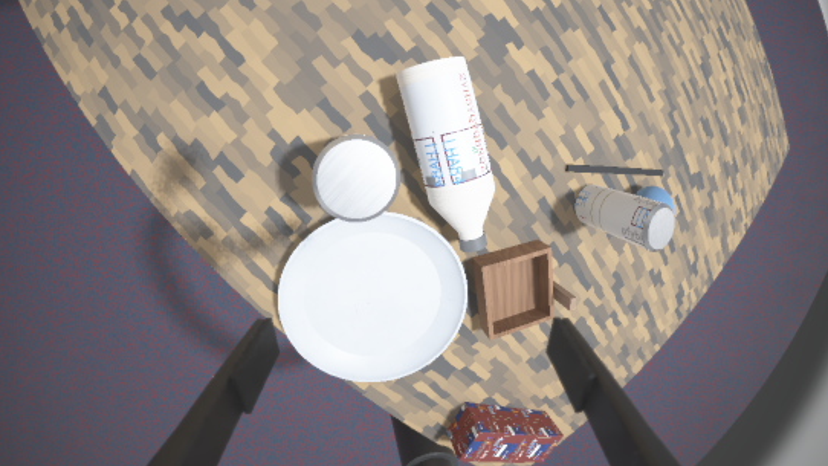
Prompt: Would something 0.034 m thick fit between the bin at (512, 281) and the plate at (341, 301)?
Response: No.

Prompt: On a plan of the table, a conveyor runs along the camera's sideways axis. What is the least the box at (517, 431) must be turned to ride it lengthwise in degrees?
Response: 23 degrees.

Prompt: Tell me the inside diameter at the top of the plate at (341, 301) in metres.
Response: 0.208 m.

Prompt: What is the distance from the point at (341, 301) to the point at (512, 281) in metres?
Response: 0.211 m.

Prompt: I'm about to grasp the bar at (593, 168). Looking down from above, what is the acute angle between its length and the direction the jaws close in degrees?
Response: 1 degree.

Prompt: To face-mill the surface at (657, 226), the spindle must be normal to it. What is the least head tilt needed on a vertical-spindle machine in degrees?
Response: 1 degree.

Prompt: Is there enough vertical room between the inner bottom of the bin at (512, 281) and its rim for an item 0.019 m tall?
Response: Yes.

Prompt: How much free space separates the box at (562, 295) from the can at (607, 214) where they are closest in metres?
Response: 0.086 m.

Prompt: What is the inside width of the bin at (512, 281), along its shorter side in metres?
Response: 0.079 m.

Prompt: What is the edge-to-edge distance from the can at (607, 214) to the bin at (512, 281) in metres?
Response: 0.062 m.

